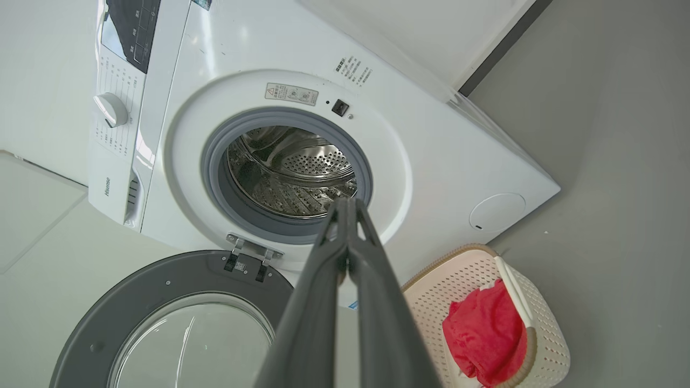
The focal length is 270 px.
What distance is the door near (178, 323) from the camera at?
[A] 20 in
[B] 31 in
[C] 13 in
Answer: A
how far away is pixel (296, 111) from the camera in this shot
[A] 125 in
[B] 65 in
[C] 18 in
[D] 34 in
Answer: C
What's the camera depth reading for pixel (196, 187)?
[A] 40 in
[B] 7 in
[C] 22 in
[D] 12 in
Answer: C
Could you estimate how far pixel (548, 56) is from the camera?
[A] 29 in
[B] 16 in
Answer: A
